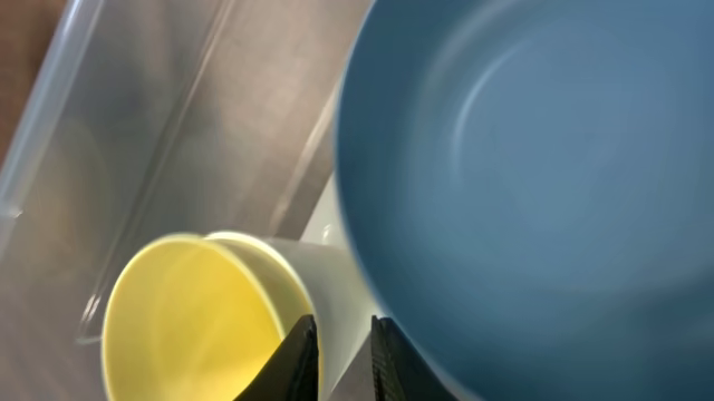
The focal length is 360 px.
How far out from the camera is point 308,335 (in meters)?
0.08

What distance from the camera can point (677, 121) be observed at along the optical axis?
0.498ft

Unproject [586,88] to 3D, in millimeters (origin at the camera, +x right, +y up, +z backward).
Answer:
(106, 50, -163)

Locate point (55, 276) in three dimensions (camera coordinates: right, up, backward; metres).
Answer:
(-0.221, -0.058, -0.265)

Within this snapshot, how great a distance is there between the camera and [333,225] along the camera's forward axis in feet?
0.70

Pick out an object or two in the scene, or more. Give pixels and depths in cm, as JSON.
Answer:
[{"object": "blue bowl", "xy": [537, 166], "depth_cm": 17.0}]

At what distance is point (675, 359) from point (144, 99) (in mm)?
324

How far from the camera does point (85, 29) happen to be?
271 mm

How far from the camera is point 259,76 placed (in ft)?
0.77

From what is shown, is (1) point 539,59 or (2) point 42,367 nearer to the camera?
(1) point 539,59

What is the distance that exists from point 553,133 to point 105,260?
29.3cm

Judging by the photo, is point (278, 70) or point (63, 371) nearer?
point (278, 70)

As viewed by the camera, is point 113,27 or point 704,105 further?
point 113,27

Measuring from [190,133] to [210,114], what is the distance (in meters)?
0.02

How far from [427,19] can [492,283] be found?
12.2 cm

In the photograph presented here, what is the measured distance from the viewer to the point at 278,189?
0.23 m

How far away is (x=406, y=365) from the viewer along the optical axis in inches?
2.58

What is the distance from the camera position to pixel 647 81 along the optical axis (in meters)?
0.15
